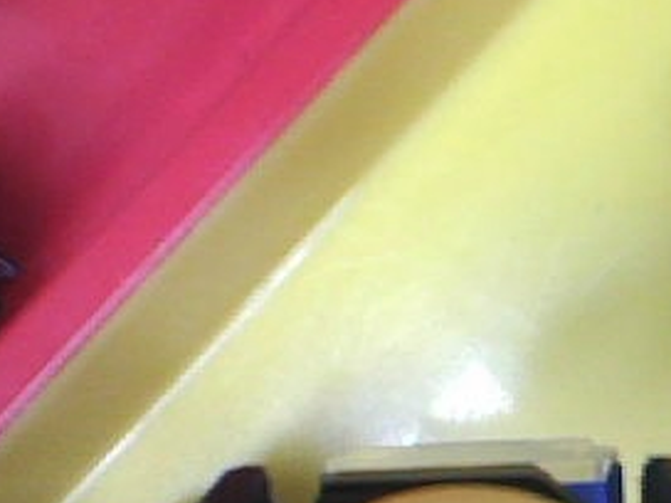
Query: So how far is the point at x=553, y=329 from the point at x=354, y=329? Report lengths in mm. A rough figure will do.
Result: 44 millimetres.
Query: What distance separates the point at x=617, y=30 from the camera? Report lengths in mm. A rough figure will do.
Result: 255 millimetres.
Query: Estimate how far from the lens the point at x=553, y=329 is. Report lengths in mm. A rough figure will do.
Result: 255 millimetres.
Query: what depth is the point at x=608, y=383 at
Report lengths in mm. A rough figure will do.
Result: 252 millimetres.
